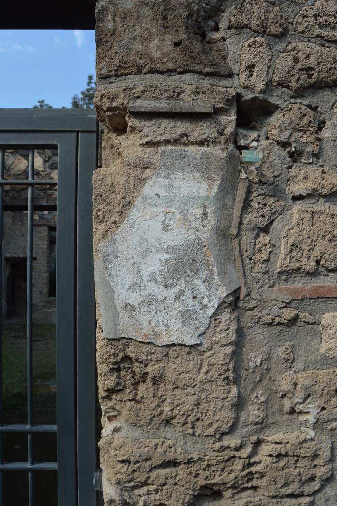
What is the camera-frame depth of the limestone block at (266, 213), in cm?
128.5
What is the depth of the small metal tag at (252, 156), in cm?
122.5
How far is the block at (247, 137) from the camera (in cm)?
129.0
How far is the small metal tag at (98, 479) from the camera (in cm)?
131.0
